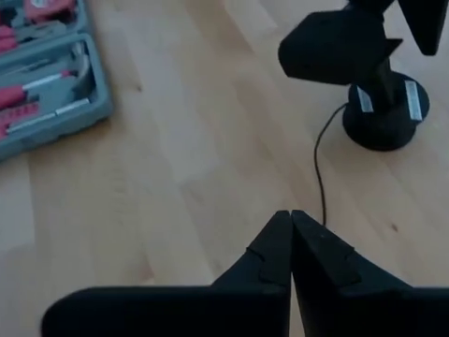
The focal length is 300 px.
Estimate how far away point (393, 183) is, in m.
0.260
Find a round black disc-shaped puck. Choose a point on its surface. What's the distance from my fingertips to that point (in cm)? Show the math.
Where the fingertips would meet: pixel (292, 221), depth ≈ 10.9 cm
Round black disc-shaped puck: pixel (383, 130), depth ≈ 25.8 cm
Ahead = object depth − fingertip depth = 25.8 − 10.9 = 14.9 cm
Right of the fingertips ≈ 9.2 cm
Down from the fingertips ≈ -5.2 cm
Distance = √(ahead² + right² + down²) = √(14.9² + 9.2² + (-5.2)²) = 18.3 cm
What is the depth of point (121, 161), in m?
0.286
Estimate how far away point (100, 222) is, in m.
0.259
